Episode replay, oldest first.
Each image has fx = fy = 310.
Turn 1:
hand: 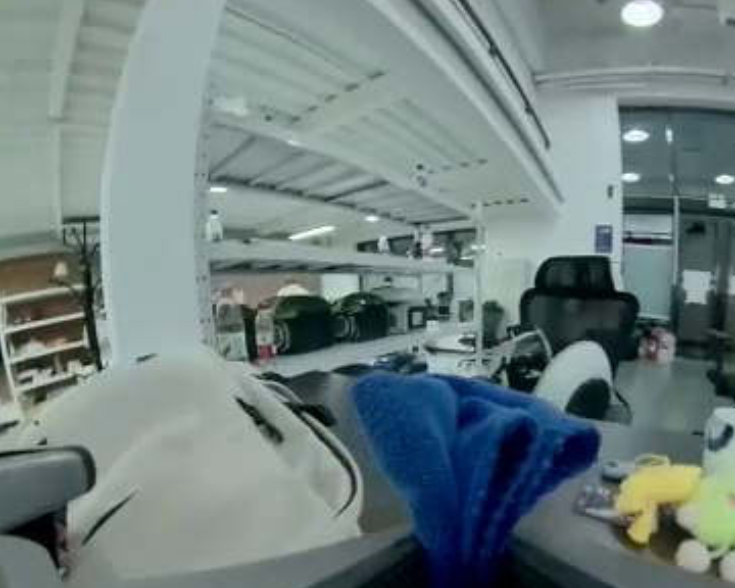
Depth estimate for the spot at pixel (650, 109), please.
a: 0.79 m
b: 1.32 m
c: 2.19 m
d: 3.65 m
d

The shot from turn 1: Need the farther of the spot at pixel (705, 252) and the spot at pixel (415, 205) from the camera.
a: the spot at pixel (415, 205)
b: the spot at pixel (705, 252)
b

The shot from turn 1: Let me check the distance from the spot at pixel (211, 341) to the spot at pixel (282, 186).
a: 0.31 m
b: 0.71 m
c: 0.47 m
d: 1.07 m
d

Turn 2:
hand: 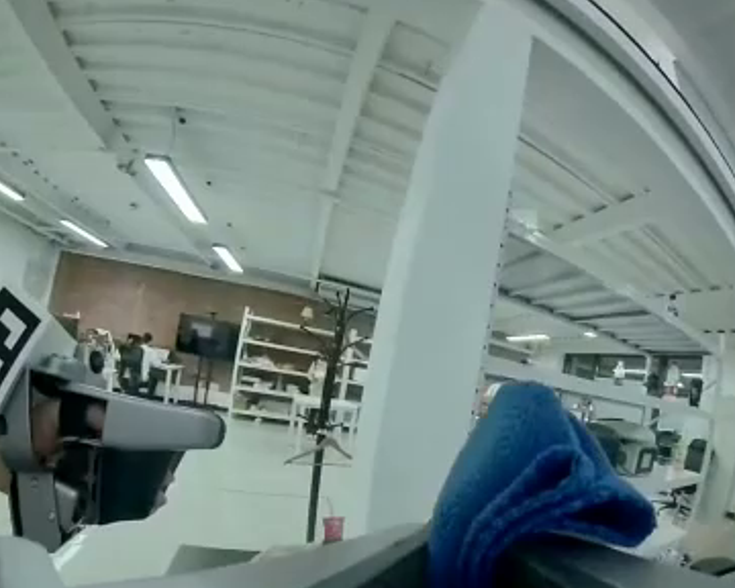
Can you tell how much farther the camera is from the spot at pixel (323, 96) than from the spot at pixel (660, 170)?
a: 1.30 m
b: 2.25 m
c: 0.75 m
c

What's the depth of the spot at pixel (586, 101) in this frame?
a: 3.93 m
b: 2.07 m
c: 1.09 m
c

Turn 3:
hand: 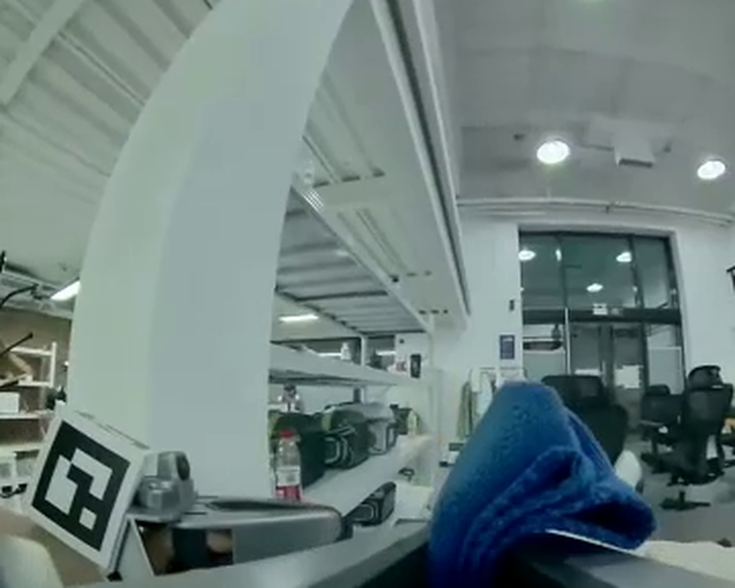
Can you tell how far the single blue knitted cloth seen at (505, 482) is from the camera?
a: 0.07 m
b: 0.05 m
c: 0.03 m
a

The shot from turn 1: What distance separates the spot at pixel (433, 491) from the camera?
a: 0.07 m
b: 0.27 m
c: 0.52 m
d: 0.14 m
a

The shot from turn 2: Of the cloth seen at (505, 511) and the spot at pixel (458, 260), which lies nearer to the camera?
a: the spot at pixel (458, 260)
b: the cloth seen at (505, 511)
b

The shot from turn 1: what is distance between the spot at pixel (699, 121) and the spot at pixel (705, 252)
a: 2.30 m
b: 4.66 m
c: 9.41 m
a

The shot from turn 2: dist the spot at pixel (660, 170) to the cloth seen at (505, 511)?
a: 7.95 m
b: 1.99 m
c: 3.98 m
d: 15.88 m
b

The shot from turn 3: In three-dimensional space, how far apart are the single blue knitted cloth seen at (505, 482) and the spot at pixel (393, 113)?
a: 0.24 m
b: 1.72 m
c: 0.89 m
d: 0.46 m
b

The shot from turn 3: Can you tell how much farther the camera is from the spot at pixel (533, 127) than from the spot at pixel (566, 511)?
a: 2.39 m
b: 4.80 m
b

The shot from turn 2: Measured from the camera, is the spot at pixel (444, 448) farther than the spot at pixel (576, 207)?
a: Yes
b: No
b

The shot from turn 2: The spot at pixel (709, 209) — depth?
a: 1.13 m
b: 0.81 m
a

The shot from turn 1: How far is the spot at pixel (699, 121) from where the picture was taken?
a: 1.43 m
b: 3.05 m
b

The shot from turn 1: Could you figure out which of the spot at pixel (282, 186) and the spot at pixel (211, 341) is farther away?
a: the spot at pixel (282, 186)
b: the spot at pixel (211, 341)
a

